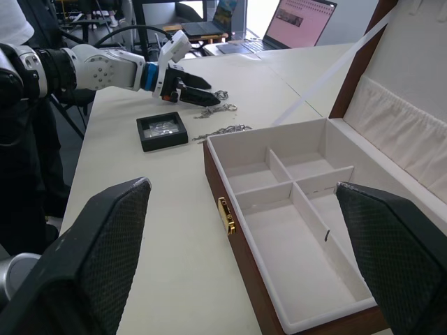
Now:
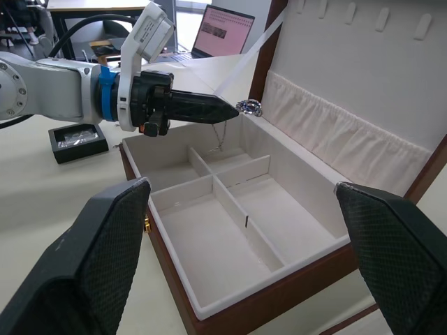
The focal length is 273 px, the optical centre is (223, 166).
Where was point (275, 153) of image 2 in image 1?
[359, 164]
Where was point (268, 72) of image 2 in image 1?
[361, 77]
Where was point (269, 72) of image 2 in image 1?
[362, 78]
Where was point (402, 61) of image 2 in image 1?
out of view
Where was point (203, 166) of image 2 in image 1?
[282, 171]
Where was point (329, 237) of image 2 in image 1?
hidden
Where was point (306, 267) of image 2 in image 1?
hidden
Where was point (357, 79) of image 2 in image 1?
out of view
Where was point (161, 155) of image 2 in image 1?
[241, 155]
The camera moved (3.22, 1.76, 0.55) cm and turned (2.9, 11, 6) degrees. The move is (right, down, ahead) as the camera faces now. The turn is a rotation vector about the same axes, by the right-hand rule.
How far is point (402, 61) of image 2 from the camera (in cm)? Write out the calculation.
In image 1: out of view, so can't triangulate
Depth ≈ 21.3 cm
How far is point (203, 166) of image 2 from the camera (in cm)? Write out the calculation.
In image 1: (282, 171)
Lens distortion: small
Corrected for the turn = (282, 171) rotated by (-2.9, -11, -6) degrees = (230, 181)
Disparity in x = 230 - 203 = 27 px
Pixels from centre = 230 - 223 = 7 px
Depth = (focal length × move right - pixels from centre × move ahead) / disparity = (273 × 3.22 - 7 × 0.55) / 27 = (879.06 - 3.85) / 27 = 875.21 / 27 = 32.4 cm
